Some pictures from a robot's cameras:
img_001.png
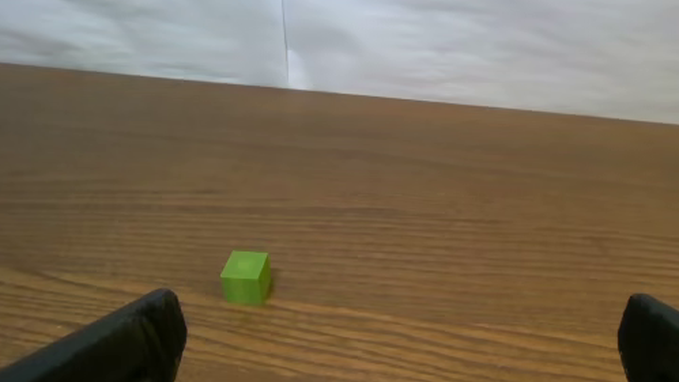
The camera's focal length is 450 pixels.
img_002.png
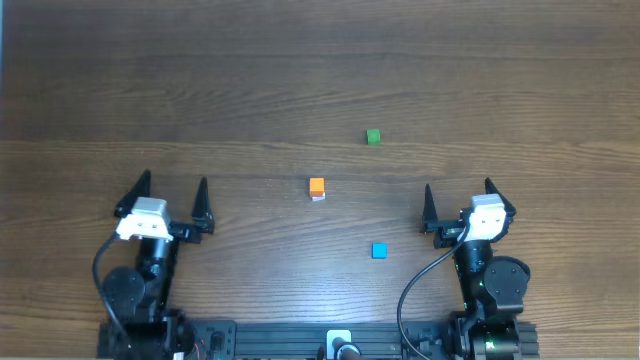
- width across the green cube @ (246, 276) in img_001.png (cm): 3
